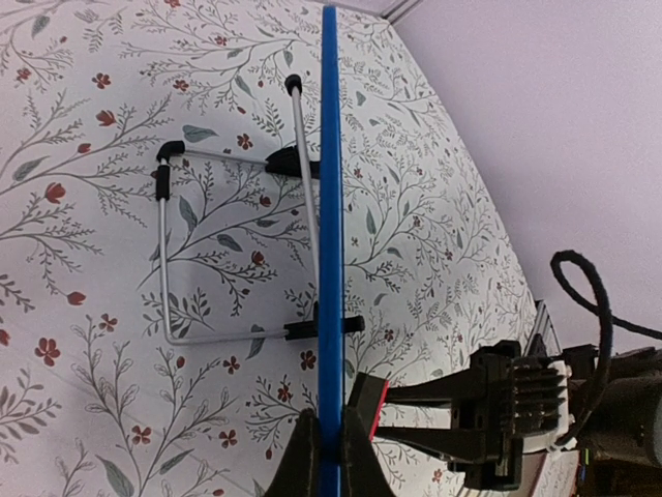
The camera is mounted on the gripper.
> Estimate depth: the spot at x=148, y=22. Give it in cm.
27.3cm
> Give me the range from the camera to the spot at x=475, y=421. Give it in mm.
201mm
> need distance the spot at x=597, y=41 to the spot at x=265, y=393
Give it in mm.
753mm
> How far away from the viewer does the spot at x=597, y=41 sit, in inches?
17.4in
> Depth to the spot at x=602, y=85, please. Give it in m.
0.469m
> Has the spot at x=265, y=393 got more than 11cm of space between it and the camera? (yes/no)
yes
